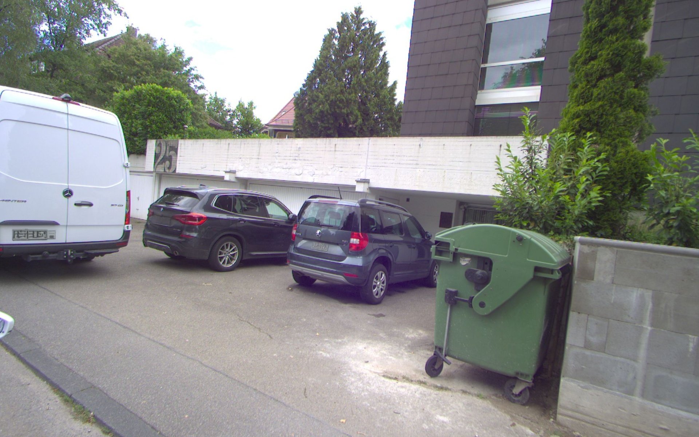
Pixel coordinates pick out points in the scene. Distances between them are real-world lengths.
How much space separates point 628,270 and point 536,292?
24.8 inches

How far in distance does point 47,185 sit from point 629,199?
300 inches

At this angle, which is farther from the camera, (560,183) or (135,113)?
(135,113)

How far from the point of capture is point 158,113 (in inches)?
608

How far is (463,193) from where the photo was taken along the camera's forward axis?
858 cm

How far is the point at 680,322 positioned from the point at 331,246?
4144 millimetres

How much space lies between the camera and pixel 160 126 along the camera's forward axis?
1550 cm

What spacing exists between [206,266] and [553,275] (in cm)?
686

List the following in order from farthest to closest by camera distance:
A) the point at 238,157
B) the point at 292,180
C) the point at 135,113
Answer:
the point at 135,113 → the point at 238,157 → the point at 292,180

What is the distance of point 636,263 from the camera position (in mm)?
2594

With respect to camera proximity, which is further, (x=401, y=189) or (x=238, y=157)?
(x=238, y=157)

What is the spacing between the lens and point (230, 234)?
7.21 meters

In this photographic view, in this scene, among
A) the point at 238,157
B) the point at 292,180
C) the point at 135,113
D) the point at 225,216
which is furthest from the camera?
the point at 135,113

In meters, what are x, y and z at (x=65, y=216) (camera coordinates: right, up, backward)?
(-4.19, 0.16, -5.27)

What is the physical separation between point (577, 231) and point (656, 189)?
81 cm

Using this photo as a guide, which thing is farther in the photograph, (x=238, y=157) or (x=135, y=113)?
(x=135, y=113)

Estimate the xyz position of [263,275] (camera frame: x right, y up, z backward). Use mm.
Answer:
(-1800, -929, -7404)

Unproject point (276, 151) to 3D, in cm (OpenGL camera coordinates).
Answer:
(-244, 242, -1170)

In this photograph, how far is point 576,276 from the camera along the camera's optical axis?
10.5 feet

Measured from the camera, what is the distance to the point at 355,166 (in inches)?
399

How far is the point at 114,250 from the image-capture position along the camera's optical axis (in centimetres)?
586

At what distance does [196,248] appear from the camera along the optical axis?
22.0ft

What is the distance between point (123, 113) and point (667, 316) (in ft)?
65.1
